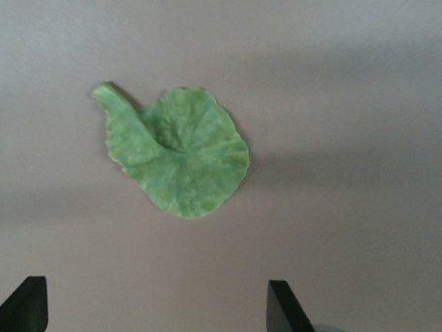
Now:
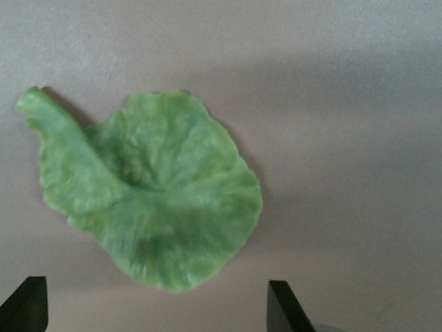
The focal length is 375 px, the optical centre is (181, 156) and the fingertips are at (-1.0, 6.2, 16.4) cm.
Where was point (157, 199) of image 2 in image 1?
[181, 158]
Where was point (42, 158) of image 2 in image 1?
[108, 128]
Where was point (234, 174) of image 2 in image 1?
[232, 142]
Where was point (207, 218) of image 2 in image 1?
[212, 171]
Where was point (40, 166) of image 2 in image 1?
[106, 133]
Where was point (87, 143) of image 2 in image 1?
[138, 119]
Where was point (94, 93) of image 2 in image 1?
[142, 86]
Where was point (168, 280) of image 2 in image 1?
[185, 211]
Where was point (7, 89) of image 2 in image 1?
[84, 81]
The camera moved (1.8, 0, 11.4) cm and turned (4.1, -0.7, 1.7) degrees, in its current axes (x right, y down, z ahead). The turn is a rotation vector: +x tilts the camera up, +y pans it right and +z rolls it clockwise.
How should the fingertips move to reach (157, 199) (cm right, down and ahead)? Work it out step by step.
In image 1: (181, 158)
Lens distortion: small
With the camera's turn undone = (181, 158) rotated by (-4.1, 0.7, -1.7) degrees = (186, 185)
Parallax in x = 186 - 157 = 29 px
Pixels from centre = 186 - 181 = 5 px
Depth = (focal length * move right - pixels from centre * move ahead) / parallax = (375 * 1.8 - 5 * 11.4) / 29 = (675 - 57) / 29 = 618 / 29 = 21.3 cm
Right of the camera = (x - centre x) * depth / focal length = (157 - 181) * 21.3 / 375 = -1.4 cm
Down from the camera = (y - centre y) * depth / focal length = (199 - 156) * 21.3 / 375 = 2.4 cm
Offset = (right, down, depth) - fingertips = (-1.4, 2.4, 21.3) - (-1.0, 6.2, 16.4) = (-0.4, -3.8, 4.9) cm
Is that point where the fingertips would close? no
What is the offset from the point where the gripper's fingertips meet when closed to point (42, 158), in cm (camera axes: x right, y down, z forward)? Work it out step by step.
In image 1: (108, 128)
Lens distortion: small
With the camera's turn undone = (108, 128) rotated by (-4.1, 0.7, -1.7) degrees = (113, 157)
Parallax in x = 113 - 42 = 71 px
Pixels from centre = 113 - 181 = -68 px
Depth = (focal length * move right - pixels from centre * move ahead) / parallax = (375 * 1.8 - (-68) * 11.4) / 71 = (675 - (-775.2)) / 71 = 1450.2 / 71 = 20.4 cm
Right of the camera = (x - centre x) * depth / focal length = (42 - 181) * 20.4 / 375 = -7.6 cm
Down from the camera = (y - centre y) * depth / focal length = (158 - 156) * 20.4 / 375 = 0.1 cm
Offset = (right, down, depth) - fingertips = (-7.6, 0.1, 20.4) - (-1.0, 6.2, 16.4) = (-6.6, -6.1, 4.0) cm
Is that point where the fingertips would close? no
